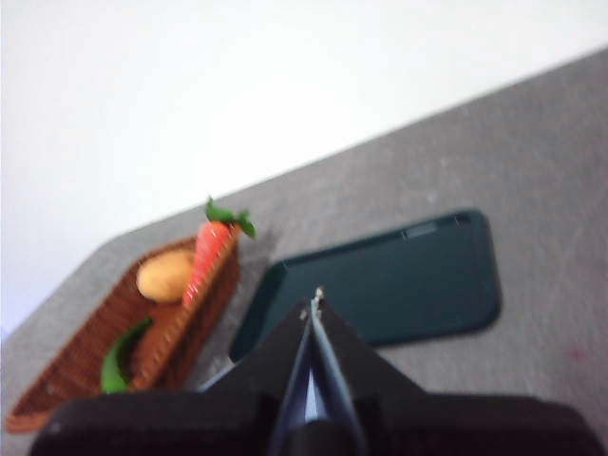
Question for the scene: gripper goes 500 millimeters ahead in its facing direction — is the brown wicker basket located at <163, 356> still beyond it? No
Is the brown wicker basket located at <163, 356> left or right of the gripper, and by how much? Left 13.4 centimeters
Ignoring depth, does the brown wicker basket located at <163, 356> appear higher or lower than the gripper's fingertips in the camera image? Lower
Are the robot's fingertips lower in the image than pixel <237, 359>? No
